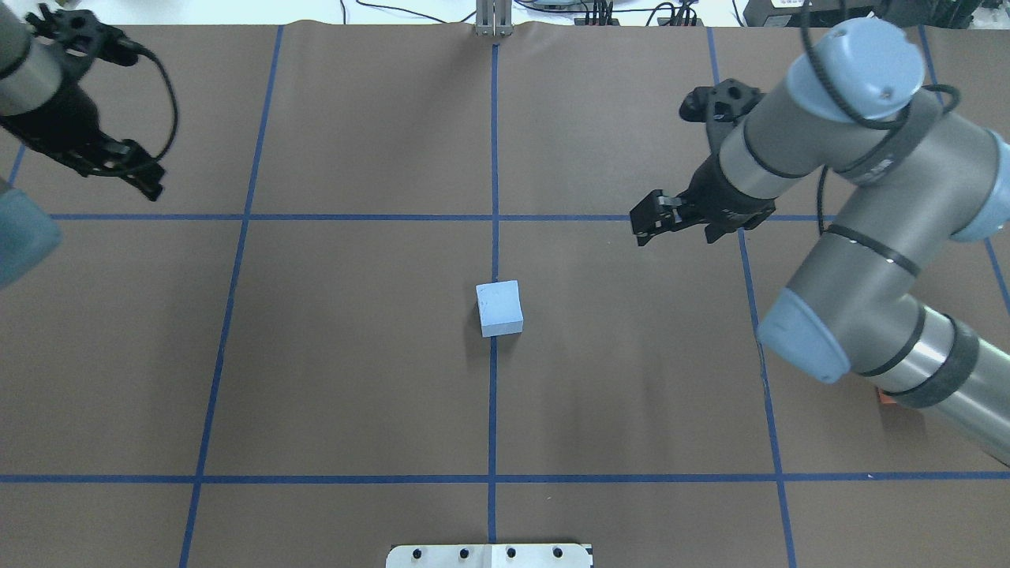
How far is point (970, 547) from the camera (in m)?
0.735
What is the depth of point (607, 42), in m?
1.030
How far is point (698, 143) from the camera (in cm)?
95.7
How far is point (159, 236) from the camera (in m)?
0.885
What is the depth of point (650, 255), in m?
0.881
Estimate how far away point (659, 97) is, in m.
0.988
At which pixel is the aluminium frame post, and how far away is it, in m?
(493, 18), 0.989 m
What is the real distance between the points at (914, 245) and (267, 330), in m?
0.787
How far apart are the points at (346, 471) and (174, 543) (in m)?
0.231
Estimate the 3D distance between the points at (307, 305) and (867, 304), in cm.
72.0
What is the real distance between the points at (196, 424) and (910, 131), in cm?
88.0
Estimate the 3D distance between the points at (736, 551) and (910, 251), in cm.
49.5
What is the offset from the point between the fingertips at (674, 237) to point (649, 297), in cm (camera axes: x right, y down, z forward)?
1.2, 8.0, 16.9
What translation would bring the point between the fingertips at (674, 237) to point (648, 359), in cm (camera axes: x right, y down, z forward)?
0.2, 17.1, 13.6
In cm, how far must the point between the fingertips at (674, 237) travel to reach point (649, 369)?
22.7
